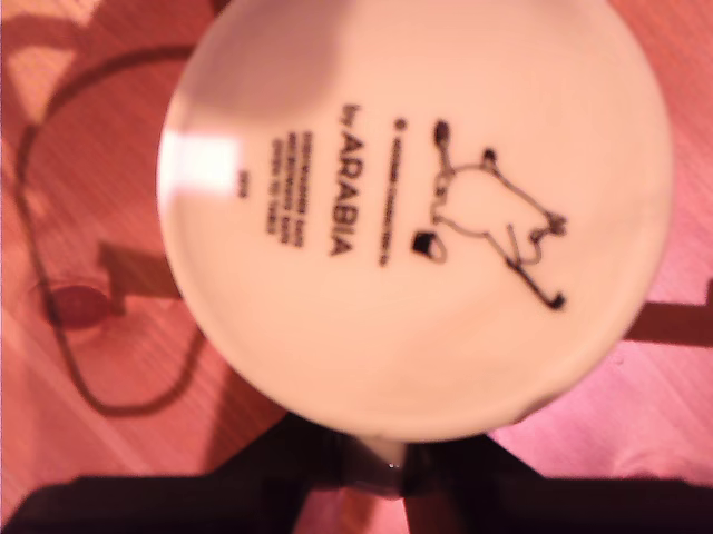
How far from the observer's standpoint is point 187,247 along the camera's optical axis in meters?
0.076

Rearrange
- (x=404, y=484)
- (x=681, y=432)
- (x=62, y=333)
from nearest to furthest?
1. (x=404, y=484)
2. (x=681, y=432)
3. (x=62, y=333)

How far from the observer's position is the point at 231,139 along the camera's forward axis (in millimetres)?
74

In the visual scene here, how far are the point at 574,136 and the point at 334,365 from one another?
0.046 meters

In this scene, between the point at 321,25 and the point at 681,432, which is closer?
the point at 321,25

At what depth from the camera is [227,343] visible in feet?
0.247

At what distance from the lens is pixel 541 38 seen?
69mm

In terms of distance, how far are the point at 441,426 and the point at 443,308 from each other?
16 mm

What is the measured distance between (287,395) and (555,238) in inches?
1.73

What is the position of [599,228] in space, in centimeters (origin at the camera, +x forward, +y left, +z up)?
(6.8, -3.2, 0.5)

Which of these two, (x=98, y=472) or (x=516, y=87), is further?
(x=98, y=472)

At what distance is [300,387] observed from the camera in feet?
0.242

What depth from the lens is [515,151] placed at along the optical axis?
2.76 inches

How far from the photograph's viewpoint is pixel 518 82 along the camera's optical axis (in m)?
0.069

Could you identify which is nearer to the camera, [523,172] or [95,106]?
[523,172]

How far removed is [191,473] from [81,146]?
11.5 centimetres

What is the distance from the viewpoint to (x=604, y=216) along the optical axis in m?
0.068

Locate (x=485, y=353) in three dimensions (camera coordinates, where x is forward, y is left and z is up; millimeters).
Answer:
(71, -17, -12)

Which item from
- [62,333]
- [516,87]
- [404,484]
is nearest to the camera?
[516,87]

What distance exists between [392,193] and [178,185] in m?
0.032

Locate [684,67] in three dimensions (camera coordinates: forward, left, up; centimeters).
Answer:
(13.0, -8.2, 5.1)

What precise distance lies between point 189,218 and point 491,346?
0.048 metres

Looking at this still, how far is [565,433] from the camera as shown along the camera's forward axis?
0.497 feet
